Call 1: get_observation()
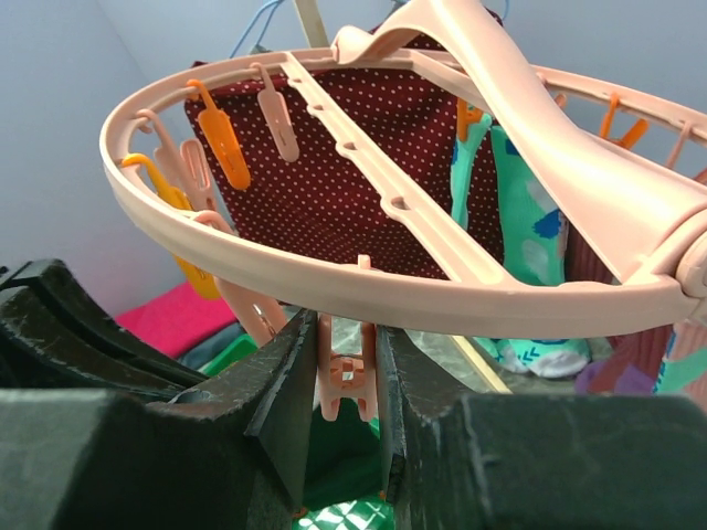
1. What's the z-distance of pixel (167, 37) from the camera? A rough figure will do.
That's 80 centimeters.
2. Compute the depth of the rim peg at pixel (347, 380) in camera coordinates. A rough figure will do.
Its depth is about 14 centimeters.
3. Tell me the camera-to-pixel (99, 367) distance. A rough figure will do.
19 centimeters.
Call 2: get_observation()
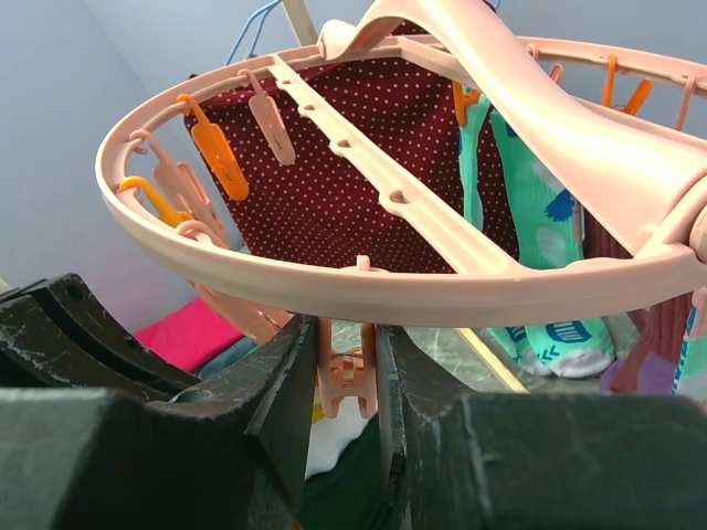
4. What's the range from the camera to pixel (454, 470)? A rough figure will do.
I'd say 4 centimeters.
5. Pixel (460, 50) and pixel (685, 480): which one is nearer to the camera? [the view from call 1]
Pixel (685, 480).
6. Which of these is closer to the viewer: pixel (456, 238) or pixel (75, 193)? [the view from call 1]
That's pixel (456, 238).
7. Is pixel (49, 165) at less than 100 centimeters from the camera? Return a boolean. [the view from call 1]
true
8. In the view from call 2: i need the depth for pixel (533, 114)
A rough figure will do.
Approximately 15 centimeters.
